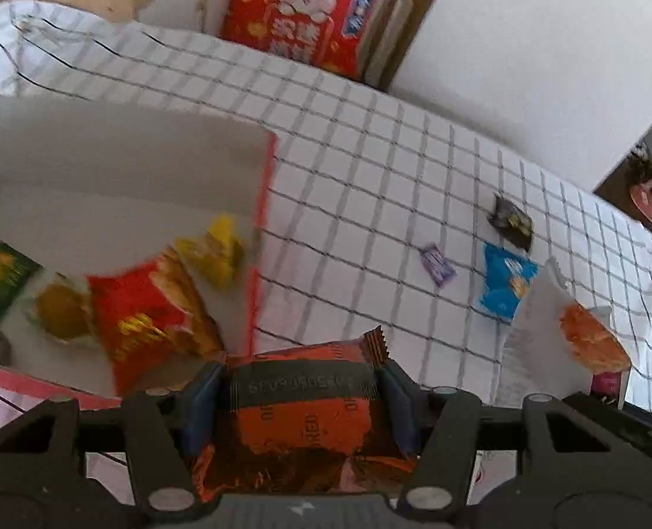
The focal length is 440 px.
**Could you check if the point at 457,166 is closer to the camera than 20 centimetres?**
no

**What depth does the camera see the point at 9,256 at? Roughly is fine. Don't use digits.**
thirty-one centimetres

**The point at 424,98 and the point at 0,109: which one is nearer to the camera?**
the point at 0,109

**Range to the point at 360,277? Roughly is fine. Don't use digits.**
forty centimetres

